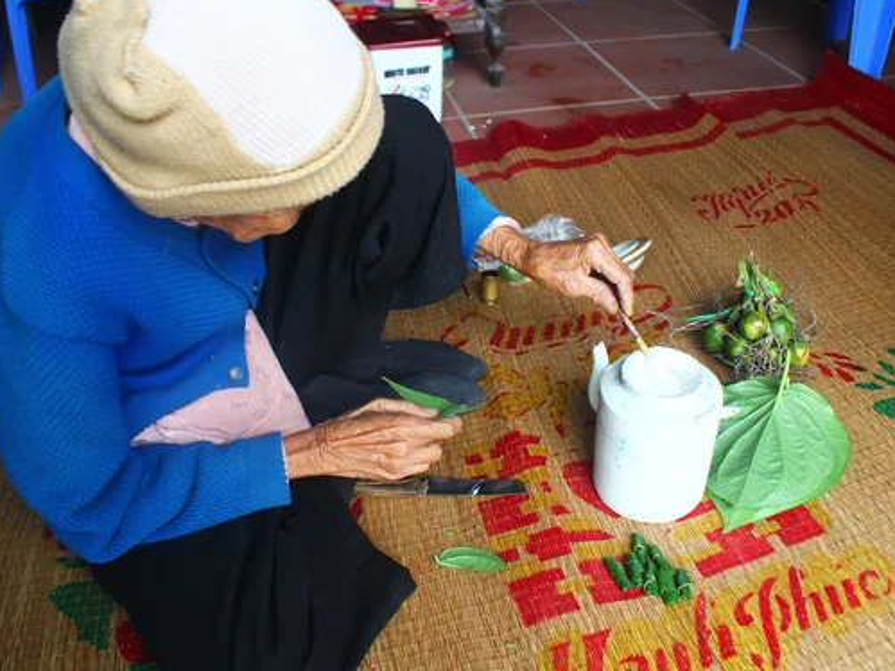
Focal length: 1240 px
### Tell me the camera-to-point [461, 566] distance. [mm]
1191 millimeters

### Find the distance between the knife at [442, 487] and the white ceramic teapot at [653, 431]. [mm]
251 millimeters

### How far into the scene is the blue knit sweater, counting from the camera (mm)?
1031 millimeters

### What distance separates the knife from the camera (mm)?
1263 millimeters

